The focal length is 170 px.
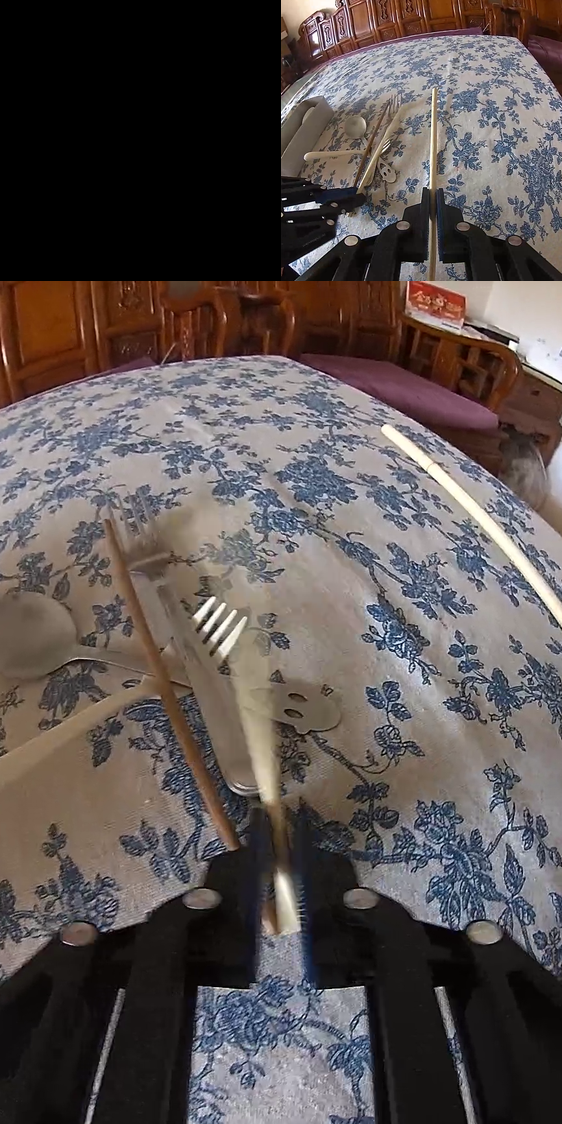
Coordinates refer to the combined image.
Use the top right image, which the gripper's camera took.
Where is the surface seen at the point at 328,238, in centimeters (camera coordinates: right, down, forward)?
(-8.2, 8.1, 10.6)

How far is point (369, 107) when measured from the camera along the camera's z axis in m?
0.334

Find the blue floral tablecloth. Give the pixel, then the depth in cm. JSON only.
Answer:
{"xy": [500, 132], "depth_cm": 21.6}

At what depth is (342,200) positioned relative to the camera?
0.536 ft

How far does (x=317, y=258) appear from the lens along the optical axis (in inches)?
5.90

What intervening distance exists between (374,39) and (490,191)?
1526 millimetres

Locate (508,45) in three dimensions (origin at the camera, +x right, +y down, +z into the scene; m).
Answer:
(0.282, -0.326, 0.433)

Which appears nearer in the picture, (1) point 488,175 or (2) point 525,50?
(1) point 488,175

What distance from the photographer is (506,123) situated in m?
0.225

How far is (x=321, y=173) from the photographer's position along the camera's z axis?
0.248 meters

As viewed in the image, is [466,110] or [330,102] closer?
[466,110]

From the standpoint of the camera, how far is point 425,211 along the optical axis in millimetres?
92

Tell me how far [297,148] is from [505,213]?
14.18 inches

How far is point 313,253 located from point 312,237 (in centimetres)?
12.2

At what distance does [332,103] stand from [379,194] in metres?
0.335

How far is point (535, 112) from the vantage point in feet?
0.742

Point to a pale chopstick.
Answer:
[433,138]

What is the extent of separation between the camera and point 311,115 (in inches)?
11.50
